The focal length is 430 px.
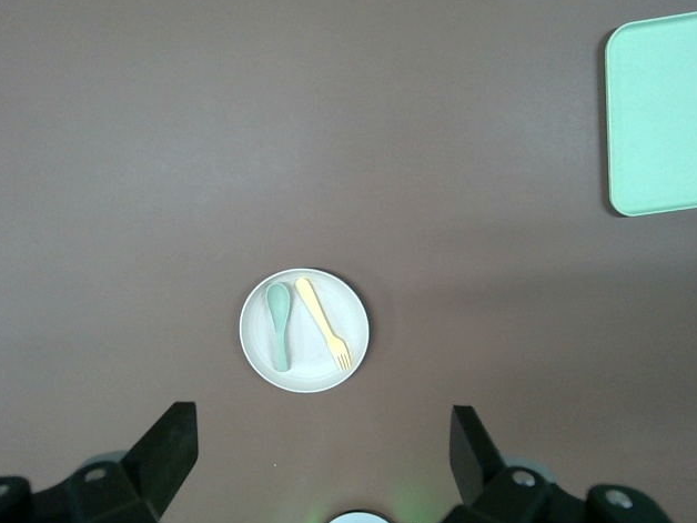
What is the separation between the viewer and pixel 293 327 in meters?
0.679

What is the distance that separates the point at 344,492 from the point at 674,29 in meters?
0.857

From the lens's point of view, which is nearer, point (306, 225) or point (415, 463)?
point (306, 225)

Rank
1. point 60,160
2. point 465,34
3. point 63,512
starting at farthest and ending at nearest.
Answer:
point 60,160 > point 465,34 > point 63,512

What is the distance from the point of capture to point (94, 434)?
2.364 feet

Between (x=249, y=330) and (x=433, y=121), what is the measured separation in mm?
421

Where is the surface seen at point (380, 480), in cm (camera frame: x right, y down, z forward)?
(5.4, 37.0, 71.8)

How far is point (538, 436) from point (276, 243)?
1.728 feet

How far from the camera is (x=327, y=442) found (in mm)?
710

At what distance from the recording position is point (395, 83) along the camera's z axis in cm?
61.7

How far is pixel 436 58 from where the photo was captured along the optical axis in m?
0.609

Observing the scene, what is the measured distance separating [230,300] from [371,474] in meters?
0.375

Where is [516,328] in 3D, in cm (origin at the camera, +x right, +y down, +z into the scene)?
(26.3, 10.4, 66.7)

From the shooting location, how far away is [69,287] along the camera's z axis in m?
0.680

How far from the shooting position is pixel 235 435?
71.3 cm

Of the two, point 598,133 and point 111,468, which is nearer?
point 111,468

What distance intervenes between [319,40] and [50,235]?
50.5 cm

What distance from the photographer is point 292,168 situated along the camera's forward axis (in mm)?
641

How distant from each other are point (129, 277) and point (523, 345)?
2.065 ft

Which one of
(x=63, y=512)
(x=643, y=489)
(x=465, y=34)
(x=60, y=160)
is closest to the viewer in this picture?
(x=63, y=512)

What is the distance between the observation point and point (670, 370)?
669 millimetres

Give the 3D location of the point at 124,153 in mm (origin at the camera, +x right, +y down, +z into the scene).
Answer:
(-334, -161, 644)
